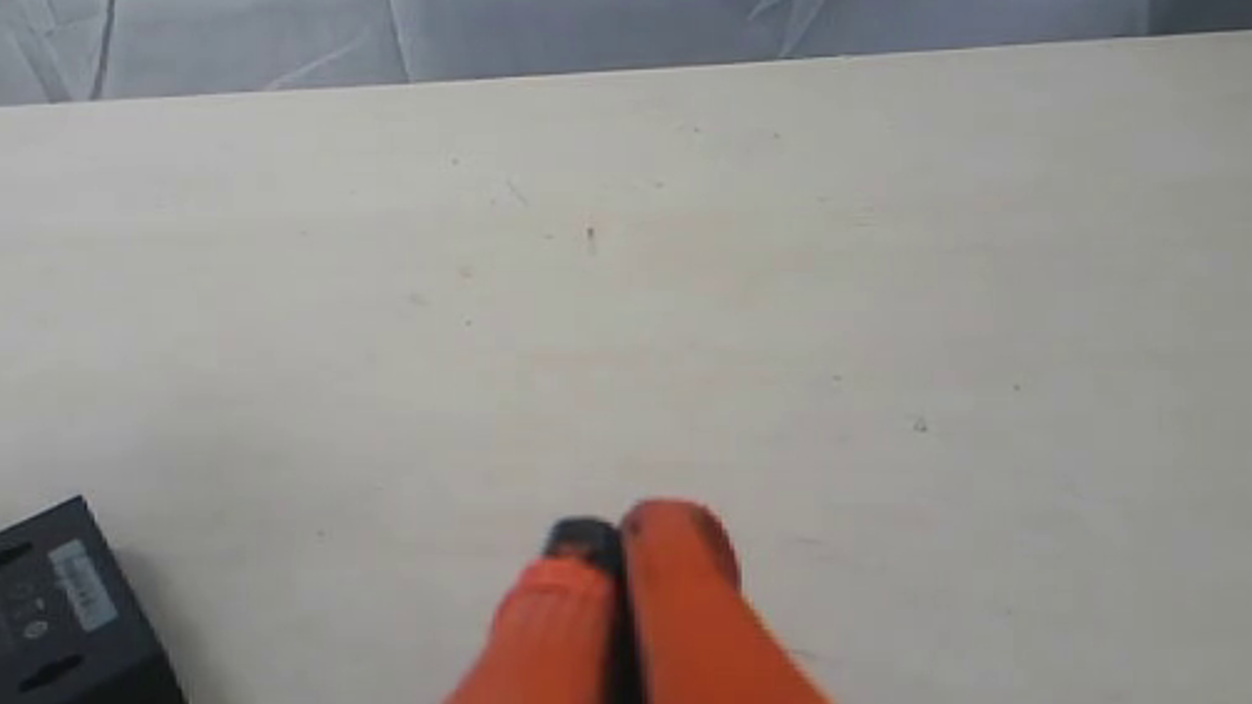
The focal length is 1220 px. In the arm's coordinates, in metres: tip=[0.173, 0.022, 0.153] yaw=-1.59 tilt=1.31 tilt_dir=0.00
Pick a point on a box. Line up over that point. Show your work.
Box: pixel (46, 648)
Spot straight below the gripper: below the image
Gap right in the image ≈ -0.164 m
Gap up in the image ≈ 0.135 m
Image right, in the arm's axes = (cos(yaw), sin(yaw)) = (cos(-1.59), sin(-1.59)) = (-0.019, -1.000)
Image up, in the arm's axes = (-sin(yaw), cos(yaw)) = (1.000, -0.019)
Move = gap right × image right + gap up × image up = -0.164 × (-0.019, -1.000) + 0.135 × (1.000, -0.019) = (0.138, 0.161) m
Goal = tip + move = (0.173, 0.022) + (0.138, 0.161) = (0.311, 0.183) m
Distance to move = √(0.138² + 0.161²) = 0.212 m
Lined up already (within 0.02 m)? 0.212 ≥ 0.02, so no
